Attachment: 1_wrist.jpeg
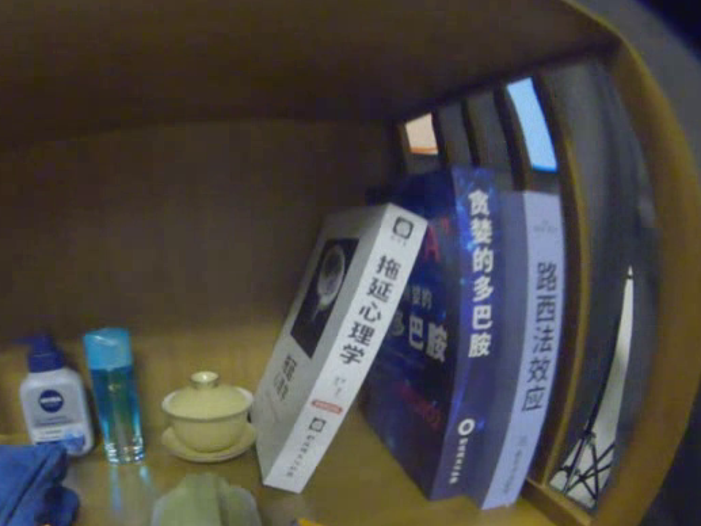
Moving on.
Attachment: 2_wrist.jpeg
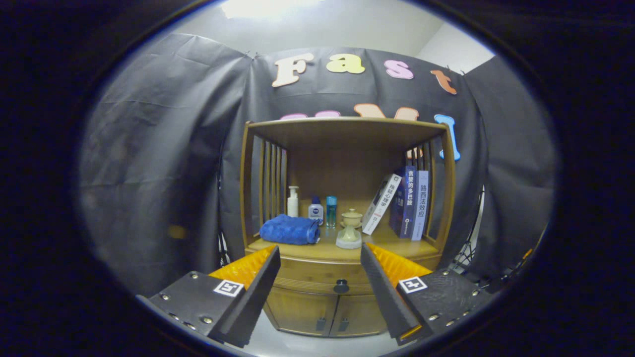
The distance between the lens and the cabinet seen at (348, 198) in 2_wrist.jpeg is 702 mm.
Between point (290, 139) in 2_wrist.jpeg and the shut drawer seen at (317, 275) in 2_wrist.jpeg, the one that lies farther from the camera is point (290, 139) in 2_wrist.jpeg.
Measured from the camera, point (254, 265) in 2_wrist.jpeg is 101 mm away.
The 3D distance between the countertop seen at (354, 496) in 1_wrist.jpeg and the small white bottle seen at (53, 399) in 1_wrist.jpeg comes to 281 mm.
